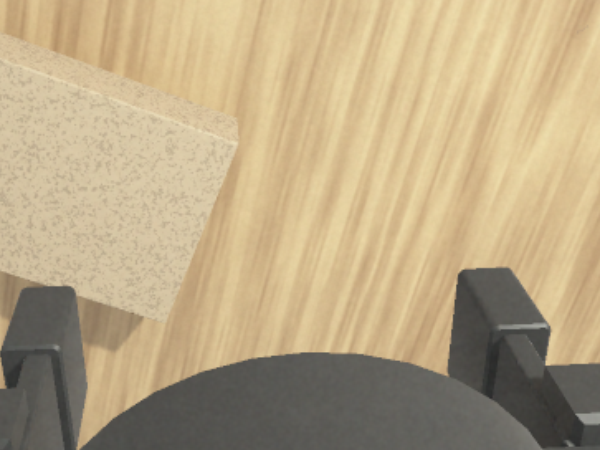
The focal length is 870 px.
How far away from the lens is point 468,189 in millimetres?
399

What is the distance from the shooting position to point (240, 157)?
38.3 cm

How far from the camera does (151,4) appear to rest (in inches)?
13.84

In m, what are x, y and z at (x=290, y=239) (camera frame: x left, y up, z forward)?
(0.005, -0.007, 0.402)

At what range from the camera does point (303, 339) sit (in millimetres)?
426

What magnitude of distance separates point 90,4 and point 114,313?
0.146m

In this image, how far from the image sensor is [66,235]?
0.355 metres

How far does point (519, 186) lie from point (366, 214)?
0.227 feet

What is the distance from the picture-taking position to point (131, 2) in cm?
35.0

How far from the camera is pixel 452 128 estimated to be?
0.386m

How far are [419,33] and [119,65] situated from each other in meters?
0.125

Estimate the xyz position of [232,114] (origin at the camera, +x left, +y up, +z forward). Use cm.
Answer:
(2.9, 4.7, 37.4)

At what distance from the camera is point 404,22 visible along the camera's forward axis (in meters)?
0.364
